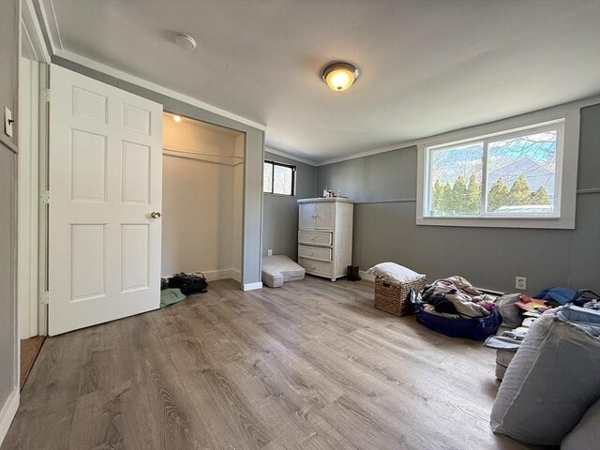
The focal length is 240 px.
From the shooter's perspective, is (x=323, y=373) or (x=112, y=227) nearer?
(x=323, y=373)

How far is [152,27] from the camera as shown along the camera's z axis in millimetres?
1605

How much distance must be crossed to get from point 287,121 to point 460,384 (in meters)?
2.98

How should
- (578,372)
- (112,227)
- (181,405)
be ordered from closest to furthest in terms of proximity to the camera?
(578,372) < (181,405) < (112,227)

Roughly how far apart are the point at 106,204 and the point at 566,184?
13.9 ft

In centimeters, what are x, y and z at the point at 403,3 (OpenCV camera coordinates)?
(58, -125, 136)

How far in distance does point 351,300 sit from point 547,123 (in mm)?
2791

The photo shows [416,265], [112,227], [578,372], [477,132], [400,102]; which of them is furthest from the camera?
[416,265]

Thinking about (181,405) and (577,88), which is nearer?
(181,405)

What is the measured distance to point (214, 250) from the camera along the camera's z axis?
3648 millimetres

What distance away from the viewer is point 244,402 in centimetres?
121

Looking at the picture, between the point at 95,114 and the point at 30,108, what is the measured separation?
1.14ft

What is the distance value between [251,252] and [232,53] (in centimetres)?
213

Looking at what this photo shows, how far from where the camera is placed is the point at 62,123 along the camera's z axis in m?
1.77

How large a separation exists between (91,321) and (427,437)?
240 cm

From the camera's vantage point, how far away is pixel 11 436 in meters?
0.98

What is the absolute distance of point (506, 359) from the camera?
1383 millimetres

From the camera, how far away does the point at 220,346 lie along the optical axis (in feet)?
5.71

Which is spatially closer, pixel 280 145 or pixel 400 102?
pixel 400 102

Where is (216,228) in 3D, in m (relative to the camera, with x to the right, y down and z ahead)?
(-1.28, 0.05, 3.66)

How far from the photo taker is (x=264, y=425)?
42.7 inches

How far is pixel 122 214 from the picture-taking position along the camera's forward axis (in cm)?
206

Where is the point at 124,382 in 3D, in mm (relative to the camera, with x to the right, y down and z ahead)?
(-976, 872, 1335)
